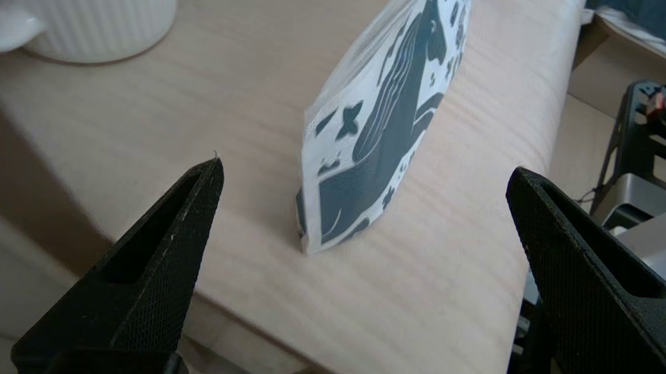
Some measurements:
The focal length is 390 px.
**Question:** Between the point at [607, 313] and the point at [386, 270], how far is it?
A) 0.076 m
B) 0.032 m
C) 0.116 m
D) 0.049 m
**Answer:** C) 0.116 m

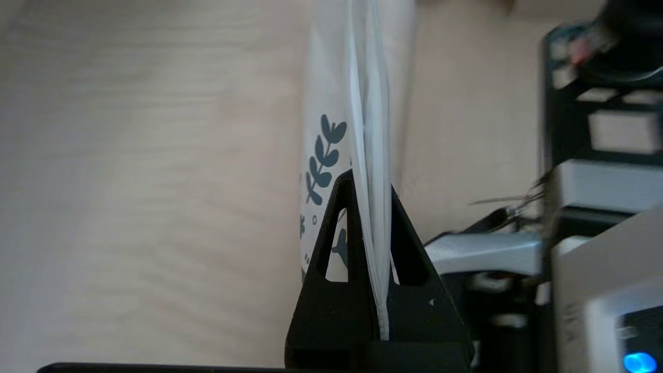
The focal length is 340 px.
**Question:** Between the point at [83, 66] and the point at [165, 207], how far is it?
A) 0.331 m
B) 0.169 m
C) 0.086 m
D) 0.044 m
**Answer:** B) 0.169 m

